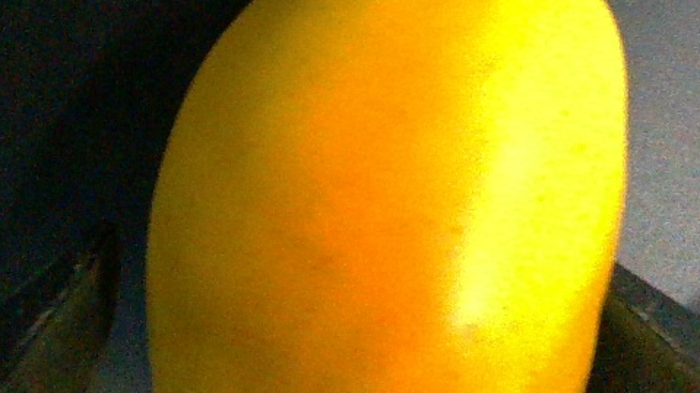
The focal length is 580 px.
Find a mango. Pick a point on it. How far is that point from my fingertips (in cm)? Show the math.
Where the fingertips would meet: pixel (328, 245), depth ~ 10.0 cm
Mango: pixel (399, 181), depth ~ 6.3 cm
Forward = object depth - fingertip depth = 6.3 - 10.0 = -3.7 cm
Right of the fingertips ~ 0.5 cm
Down from the fingertips ~ -1.5 cm
Distance = sqrt(forward**2 + right**2 + down**2) = sqrt((-3.7)**2 + 0.5**2 + (-1.5)**2) = 4.0 cm
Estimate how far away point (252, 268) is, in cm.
6.7
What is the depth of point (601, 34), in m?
0.07
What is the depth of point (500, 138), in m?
0.06
